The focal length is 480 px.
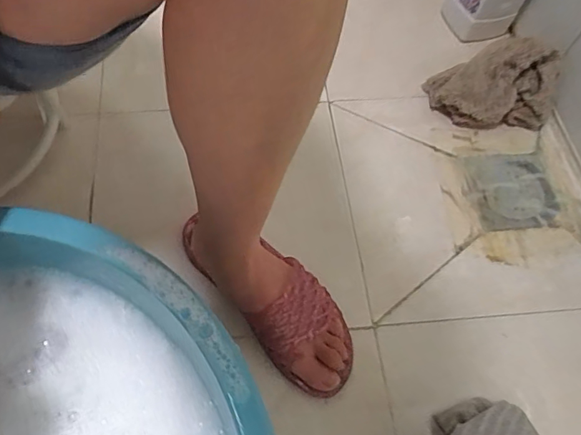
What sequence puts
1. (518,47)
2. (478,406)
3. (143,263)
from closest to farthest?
(143,263) < (478,406) < (518,47)

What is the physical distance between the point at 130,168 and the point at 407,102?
14.25 inches

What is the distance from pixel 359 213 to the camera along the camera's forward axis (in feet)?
1.834

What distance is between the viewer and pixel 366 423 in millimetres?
459

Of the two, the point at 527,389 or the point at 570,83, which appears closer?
the point at 527,389

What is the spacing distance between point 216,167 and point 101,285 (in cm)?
12.8

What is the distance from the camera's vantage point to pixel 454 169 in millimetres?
587

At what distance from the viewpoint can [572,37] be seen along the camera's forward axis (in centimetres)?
57.8

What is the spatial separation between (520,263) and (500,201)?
2.96 inches

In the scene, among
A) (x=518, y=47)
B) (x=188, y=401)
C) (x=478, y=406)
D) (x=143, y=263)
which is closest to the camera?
(x=143, y=263)

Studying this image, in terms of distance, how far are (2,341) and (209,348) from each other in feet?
0.615

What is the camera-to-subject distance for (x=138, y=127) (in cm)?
57.0

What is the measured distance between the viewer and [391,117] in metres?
0.615

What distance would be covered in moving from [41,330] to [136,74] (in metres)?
0.358

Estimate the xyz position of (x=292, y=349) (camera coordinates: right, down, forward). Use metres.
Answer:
(0.001, 0.125, 0.452)

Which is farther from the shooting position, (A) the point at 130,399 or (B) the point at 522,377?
(B) the point at 522,377

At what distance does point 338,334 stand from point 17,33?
14.31 inches

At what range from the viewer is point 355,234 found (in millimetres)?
547

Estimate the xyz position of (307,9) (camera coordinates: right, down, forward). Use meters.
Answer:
(0.007, -0.087, 0.201)

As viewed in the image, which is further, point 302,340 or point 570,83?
point 570,83

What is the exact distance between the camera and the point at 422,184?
57.9cm

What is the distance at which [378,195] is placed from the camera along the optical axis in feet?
1.877

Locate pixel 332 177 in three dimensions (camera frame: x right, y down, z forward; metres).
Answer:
(0.050, -0.048, 0.584)
